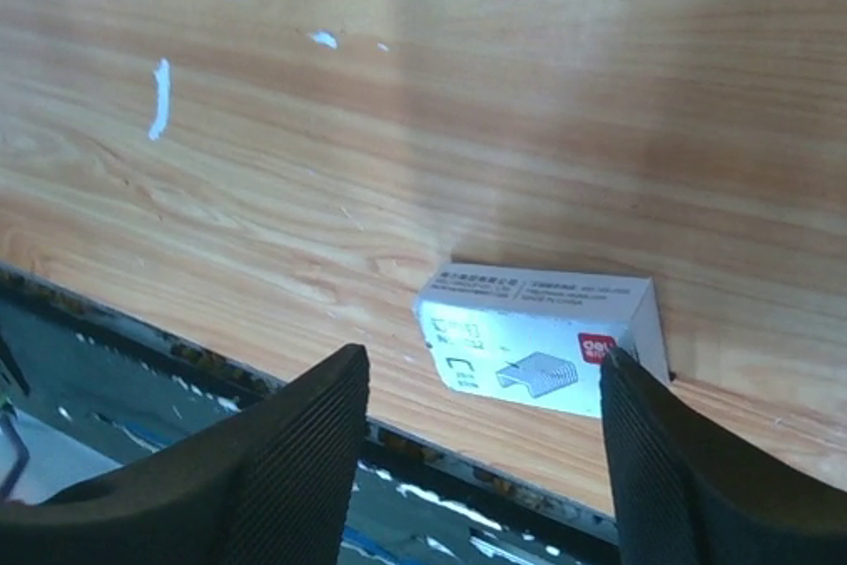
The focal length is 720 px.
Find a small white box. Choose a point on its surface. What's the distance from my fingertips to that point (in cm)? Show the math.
Where the fingertips would meet: pixel (482, 359), depth ≈ 14.9 cm
Small white box: pixel (520, 326), depth ≈ 15.7 cm
Ahead = object depth - fingertip depth = 15.7 - 14.9 = 0.8 cm
Right of the fingertips ≈ 0.8 cm
Down from the fingertips ≈ -0.6 cm
Total distance = √(ahead² + right² + down²) = √(0.8² + 0.8² + (-0.6)²) = 1.3 cm
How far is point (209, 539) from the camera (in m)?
0.07
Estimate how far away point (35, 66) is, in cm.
21.8
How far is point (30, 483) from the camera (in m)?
0.52
